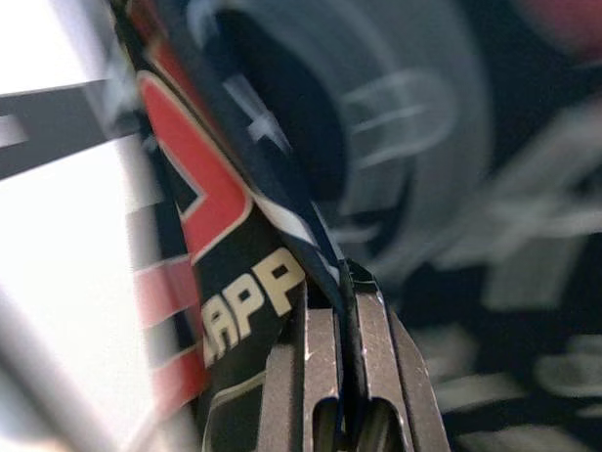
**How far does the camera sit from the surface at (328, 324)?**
The depth is 7.8 centimeters.

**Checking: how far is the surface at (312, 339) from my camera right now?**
Around 7.5 centimeters.

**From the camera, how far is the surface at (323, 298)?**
That's 8.5 centimeters.

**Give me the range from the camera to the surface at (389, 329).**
It's about 7.8 centimeters away.

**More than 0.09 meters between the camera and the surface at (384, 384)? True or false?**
False

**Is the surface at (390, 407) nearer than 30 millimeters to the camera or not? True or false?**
False

